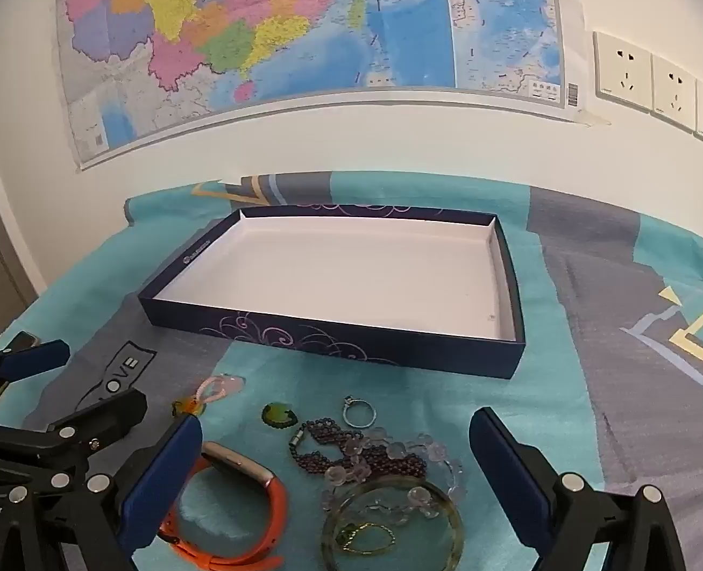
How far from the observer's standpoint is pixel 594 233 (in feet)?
1.105

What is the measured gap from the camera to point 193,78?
39.1 centimetres

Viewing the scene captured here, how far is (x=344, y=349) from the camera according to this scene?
20.6 cm

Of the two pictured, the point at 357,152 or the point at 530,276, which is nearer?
the point at 530,276

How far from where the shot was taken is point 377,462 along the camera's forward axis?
147mm

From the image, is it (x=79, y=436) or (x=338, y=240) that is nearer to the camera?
(x=79, y=436)

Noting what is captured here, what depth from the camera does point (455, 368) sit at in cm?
18.9

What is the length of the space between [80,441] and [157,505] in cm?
5.7

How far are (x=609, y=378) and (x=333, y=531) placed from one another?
0.200 m

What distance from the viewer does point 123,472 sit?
0.059 meters

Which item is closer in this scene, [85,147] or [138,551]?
[138,551]

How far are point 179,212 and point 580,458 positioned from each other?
0.607 meters

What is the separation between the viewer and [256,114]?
1.347 ft

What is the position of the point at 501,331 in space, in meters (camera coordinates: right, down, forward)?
(0.107, 0.030, 0.217)

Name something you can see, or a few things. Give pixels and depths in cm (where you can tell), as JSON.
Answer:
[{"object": "ring", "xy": [360, 412]}, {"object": "cloth", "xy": [574, 408], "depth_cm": 15.7}, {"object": "box", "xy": [278, 334], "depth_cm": 21.5}, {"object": "bangle", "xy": [332, 556]}, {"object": "watch strap", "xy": [273, 510], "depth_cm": 11.5}]

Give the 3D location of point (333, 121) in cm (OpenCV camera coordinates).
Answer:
(-2.1, -21.5, 39.2)

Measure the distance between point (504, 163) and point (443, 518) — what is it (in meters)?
0.381

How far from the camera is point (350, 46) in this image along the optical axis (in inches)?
12.92
